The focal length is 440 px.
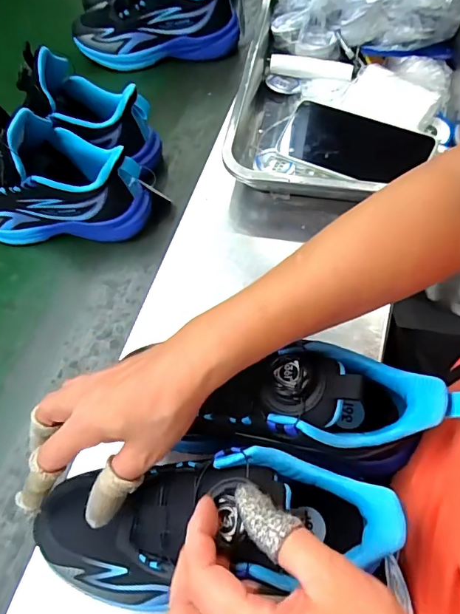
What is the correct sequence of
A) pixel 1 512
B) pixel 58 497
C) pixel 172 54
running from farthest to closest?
pixel 172 54, pixel 1 512, pixel 58 497

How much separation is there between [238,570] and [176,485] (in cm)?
6.2

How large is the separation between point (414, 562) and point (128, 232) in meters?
0.40

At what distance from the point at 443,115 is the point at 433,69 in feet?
0.21

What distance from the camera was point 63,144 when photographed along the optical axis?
18.59 inches

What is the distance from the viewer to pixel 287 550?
0.23 metres

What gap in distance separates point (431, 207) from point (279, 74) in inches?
16.21

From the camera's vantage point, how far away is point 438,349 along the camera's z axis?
0.45 m

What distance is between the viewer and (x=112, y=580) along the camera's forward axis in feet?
1.00

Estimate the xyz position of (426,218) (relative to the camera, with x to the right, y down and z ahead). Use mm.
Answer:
(112, -51, 251)

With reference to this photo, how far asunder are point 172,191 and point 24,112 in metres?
0.19

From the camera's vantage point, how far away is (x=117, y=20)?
2.049ft

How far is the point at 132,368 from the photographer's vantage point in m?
0.27

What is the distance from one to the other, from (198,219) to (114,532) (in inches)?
12.98

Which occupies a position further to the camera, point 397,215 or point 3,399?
point 3,399

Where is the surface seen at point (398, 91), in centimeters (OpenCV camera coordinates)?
(19.0, -24.4, 48.9)

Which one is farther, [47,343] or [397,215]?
[47,343]

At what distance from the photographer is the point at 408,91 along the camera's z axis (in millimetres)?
484

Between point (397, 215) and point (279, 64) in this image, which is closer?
point (397, 215)

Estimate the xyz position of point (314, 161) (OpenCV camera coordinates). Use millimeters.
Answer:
(96, -165, 492)

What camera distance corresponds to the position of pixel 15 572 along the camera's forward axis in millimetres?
372

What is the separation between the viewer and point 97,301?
1.570 ft

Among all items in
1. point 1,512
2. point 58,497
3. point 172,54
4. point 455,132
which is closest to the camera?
point 58,497
